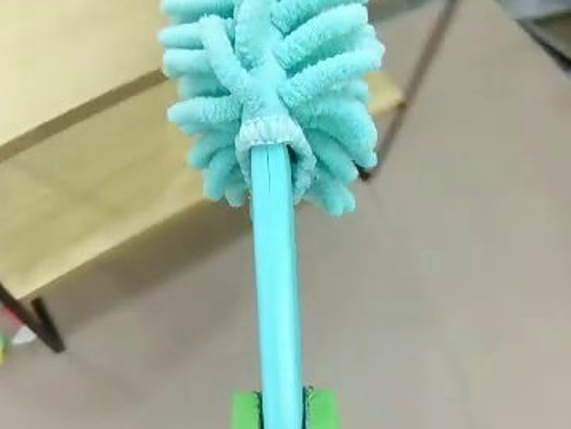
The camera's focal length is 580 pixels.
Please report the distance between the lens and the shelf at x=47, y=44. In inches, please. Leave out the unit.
12.1

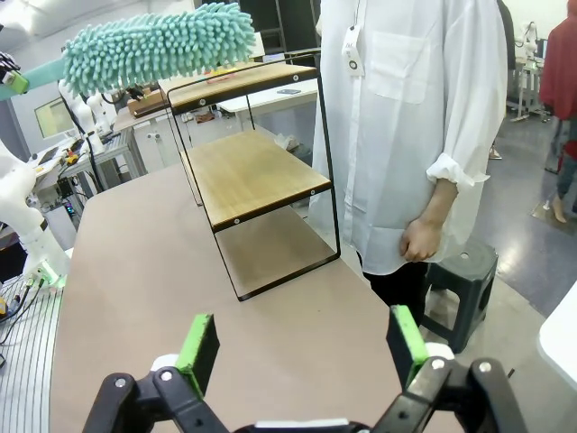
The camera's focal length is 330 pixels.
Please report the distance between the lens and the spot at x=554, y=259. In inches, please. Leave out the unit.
54.2

